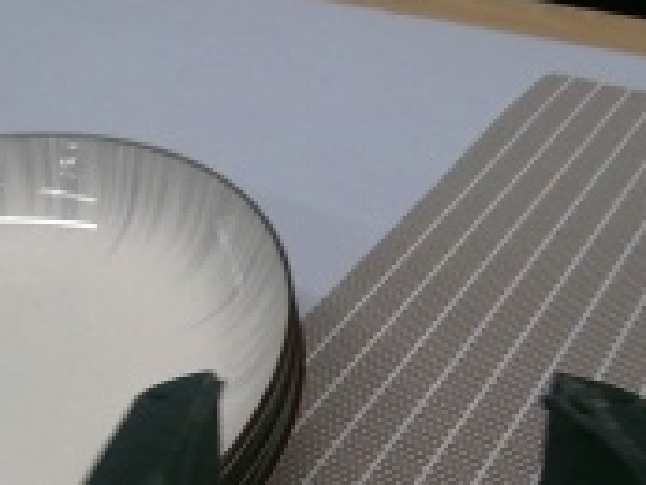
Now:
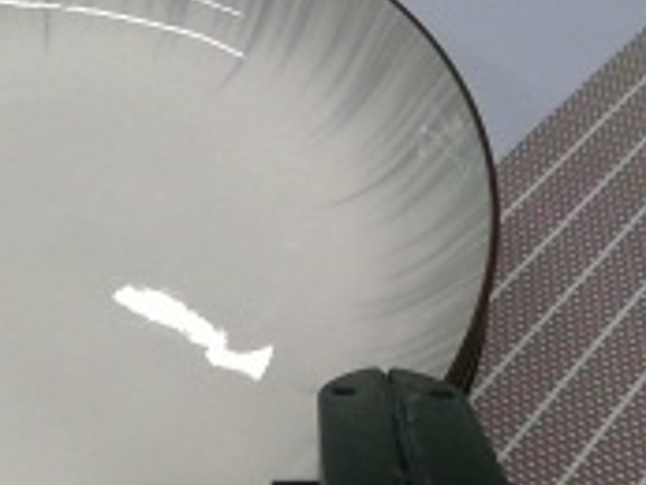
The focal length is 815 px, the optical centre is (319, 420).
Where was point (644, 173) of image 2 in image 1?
[453, 275]
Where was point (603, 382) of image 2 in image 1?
[427, 431]
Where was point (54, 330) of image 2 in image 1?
out of view
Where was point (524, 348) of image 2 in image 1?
[364, 416]
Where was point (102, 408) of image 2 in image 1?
out of view
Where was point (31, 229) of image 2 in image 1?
out of view
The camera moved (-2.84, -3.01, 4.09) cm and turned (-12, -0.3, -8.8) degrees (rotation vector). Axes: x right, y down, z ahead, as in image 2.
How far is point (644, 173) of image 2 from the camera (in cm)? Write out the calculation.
Same point in image 1: (453, 275)
Lens distortion: small
Corrected for the turn = (453, 275) rotated by (12, 0.3, 8.8) degrees = (501, 114)
Parallax in x = 501 - 644 = -143 px
Pixels from centre = 501 - 319 = 182 px
Depth = (focal length * move right - pixels from centre * move ahead) / parallax = (815 * (-2.84) - 182 * 4.09) / (-143) = (-2314.6 - 744.38) / (-143) = -3058.98 / (-143) = 21.4 cm
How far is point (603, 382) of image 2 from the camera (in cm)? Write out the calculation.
Same point in image 1: (427, 431)
Lens distortion: small
Corrected for the turn = (427, 431) rotated by (12, 0.3, 8.8) degrees = (444, 276)
Parallax in x = 444 - 603 = -159 px
Pixels from centre = 444 - 319 = 125 px
Depth = (focal length * move right - pixels from centre * move ahead) / parallax = (815 * (-2.84) - 125 * 4.09) / (-159) = (-2314.6 - 511.25) / (-159) = -2825.85 / (-159) = 17.8 cm
